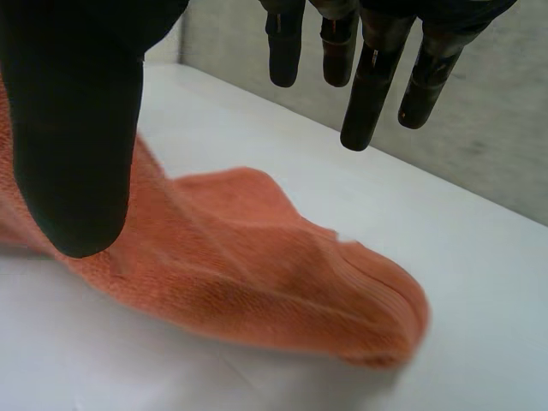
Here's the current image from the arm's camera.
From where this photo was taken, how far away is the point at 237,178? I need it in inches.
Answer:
It's 15 inches away.
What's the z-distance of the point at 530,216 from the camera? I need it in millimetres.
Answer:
About 541 millimetres.
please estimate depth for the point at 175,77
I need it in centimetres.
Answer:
About 79 centimetres from the camera.
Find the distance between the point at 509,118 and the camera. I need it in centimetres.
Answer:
About 52 centimetres.
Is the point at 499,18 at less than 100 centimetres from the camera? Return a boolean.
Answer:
True
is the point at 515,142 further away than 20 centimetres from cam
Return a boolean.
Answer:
True
